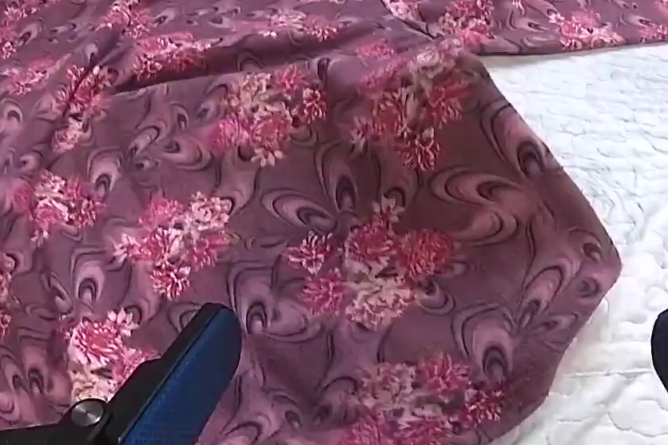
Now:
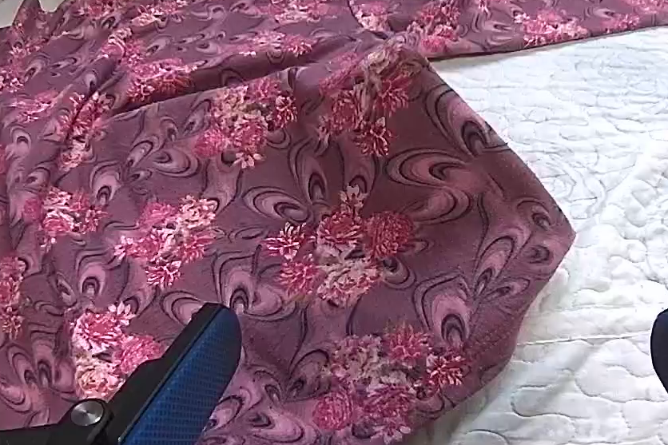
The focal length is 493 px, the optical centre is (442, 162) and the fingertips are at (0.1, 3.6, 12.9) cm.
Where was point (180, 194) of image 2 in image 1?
[189, 190]
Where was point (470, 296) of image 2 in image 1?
[514, 328]
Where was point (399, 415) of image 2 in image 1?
out of view
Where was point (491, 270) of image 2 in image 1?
[538, 302]
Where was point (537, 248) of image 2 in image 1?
[587, 280]
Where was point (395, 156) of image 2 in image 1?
[441, 171]
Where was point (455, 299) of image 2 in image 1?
[498, 330]
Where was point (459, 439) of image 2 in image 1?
out of view
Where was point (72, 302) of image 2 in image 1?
[67, 308]
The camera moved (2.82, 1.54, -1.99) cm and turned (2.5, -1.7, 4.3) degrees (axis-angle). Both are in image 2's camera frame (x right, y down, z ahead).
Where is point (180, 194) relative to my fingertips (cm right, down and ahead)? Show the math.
In image 1: (189, 190)
Lens distortion: large, but it has little effect on this depth
Without the rotation = (189, 190) rotated by (-2.5, 1.7, -4.3) degrees = (210, 229)
Shift in y = 229 − 194 = 35 px
Pixels from centre = 229 − 162 = 67 px
Depth = (focal length × move down − pixels from centre × move ahead) ÷ shift = (493 × 1.54 − 67 × (-1.99)) ÷ 35 = (759.22 − (-133.33)) ÷ 35 = 892.55 ÷ 35 = 25.5 cm
Right of the camera ≈ -15.1 cm
Down from the camera ≈ 1.8 cm
From the fingertips = (right, down, depth) − fingertips = (-15.1, 1.8, 25.5) − (0.1, 3.6, 12.9) = (-15.2, -1.8, 12.6) cm
Would the fingertips close on that exact spot? no
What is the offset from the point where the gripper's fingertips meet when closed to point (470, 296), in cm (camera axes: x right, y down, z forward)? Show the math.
In image 1: (514, 328)
Lens distortion: small
Without the rotation = (514, 328) rotated by (-2.5, 1.7, -4.3) degrees = (544, 347)
Shift in x = 544 − 470 = 74 px
Pixels from centre = 544 − 442 = 102 px
Depth = (focal length × move right − pixels from centre × move ahead) ÷ shift = (493 × 2.82 − 102 × (-1.99)) ÷ 74 = (1390.26 − (-202.98)) ÷ 74 = 1593.24 ÷ 74 = 21.5 cm
Right of the camera ≈ 1.2 cm
Down from the camera ≈ 6.0 cm
From the fingertips = (right, down, depth) − fingertips = (1.2, 6.0, 21.5) − (0.1, 3.6, 12.9) = (1.1, 2.4, 8.6) cm
Would the fingertips close on that exact spot? no
